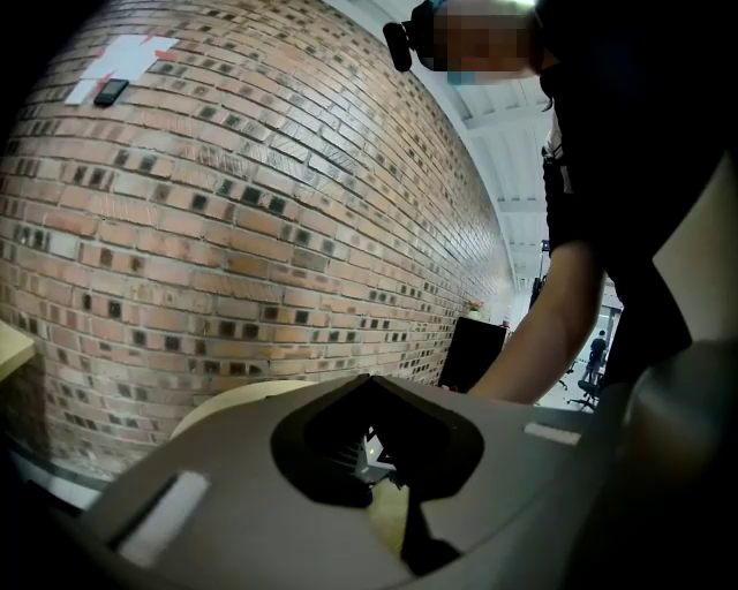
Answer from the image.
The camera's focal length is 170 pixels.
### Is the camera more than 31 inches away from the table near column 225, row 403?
no

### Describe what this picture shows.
A wide-angle view shows a grey gripper in front of a patterned surface, with a person in dark clothing leaning in from the right and a bright room behind.

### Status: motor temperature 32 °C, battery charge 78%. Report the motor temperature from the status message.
32 °C

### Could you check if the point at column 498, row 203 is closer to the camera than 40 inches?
no

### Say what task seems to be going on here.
Someone seems to be handling or adjusting the gripper, though the exact task isn't clear.

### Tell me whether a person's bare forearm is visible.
Yes, a bare forearm reaches down on the right side.

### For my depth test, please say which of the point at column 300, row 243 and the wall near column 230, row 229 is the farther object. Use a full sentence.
Of the pair the point at column 300, row 243 and the wall near column 230, row 229, the one farther out is the point at column 300, row 243.

